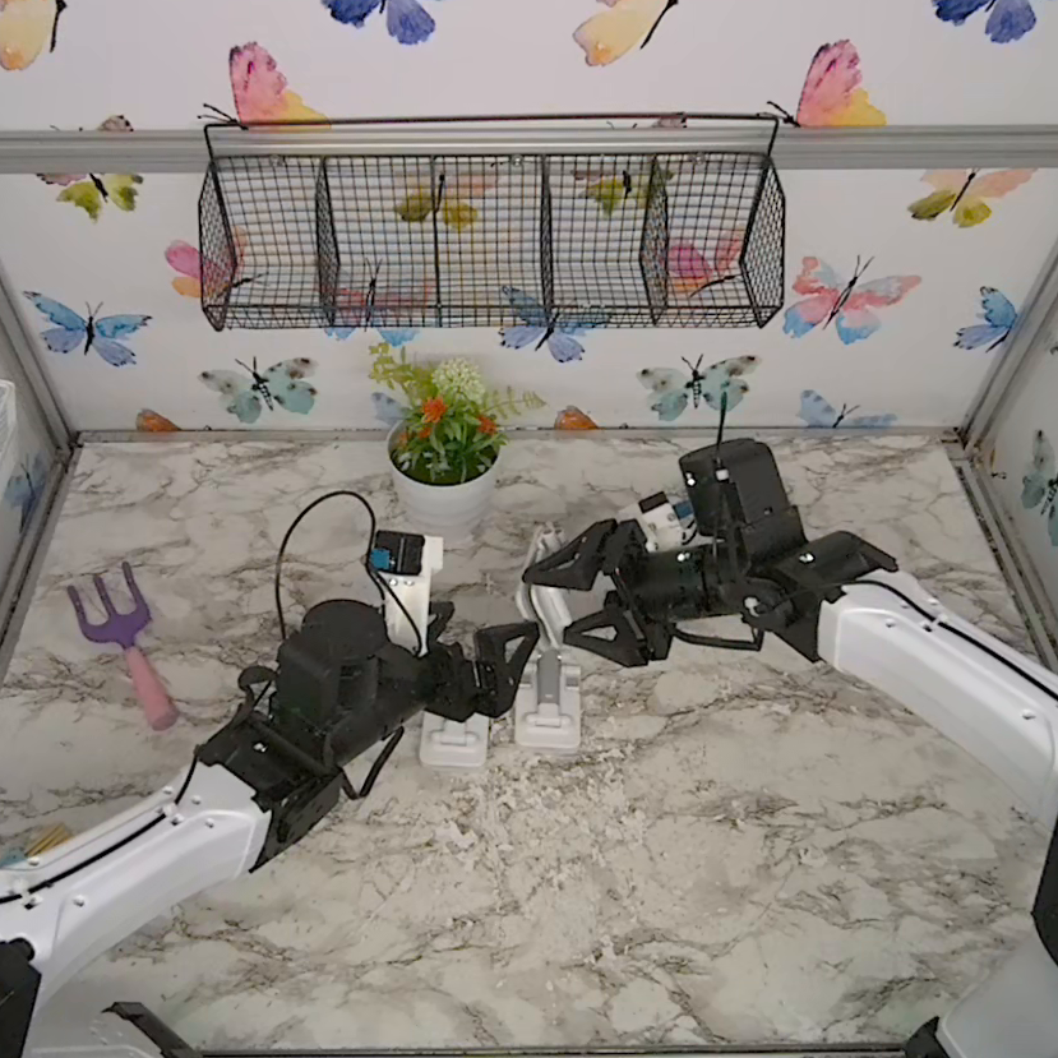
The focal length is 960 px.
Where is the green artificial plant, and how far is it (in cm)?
(454, 434), 98.3 cm
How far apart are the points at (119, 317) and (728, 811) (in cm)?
86.9
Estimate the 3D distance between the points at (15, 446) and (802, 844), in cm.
78.9
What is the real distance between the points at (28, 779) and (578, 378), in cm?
76.1
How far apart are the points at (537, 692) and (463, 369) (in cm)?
35.8
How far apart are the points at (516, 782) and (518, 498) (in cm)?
37.0
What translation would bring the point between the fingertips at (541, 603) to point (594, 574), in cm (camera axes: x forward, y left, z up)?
-7.0, -3.6, 2.7
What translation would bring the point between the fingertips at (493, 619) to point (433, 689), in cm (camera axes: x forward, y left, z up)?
-8.6, 4.7, -4.5
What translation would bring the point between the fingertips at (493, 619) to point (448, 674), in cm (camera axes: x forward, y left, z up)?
-9.8, 3.5, -3.1
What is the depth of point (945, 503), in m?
1.169
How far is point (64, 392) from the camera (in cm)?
121.8
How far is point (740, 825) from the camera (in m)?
0.915
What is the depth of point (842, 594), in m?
0.600
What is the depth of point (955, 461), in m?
1.229
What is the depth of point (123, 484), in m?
1.189
